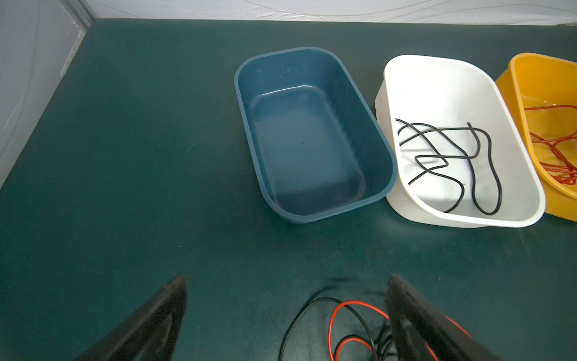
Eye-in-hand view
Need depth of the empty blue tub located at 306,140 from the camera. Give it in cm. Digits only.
32.1
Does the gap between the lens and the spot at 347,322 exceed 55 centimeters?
Nope.
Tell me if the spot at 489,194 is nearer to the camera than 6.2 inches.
Nope.
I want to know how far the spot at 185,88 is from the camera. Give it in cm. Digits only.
36.4
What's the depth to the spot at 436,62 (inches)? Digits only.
12.5
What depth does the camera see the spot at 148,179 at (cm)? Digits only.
29.2
